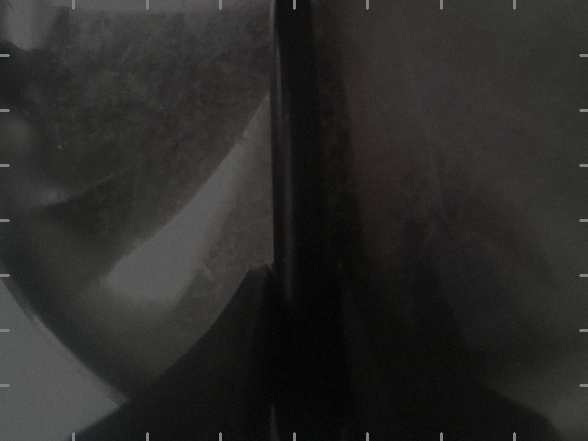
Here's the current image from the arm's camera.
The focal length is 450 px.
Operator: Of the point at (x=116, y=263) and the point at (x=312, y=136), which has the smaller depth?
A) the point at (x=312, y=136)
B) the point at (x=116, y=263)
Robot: A)
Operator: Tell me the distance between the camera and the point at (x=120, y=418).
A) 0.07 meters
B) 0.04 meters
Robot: A)
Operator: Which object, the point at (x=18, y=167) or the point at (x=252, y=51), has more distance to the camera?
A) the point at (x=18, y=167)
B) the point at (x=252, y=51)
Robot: A)
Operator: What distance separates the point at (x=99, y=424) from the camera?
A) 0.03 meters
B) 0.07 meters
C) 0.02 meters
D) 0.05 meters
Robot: B)
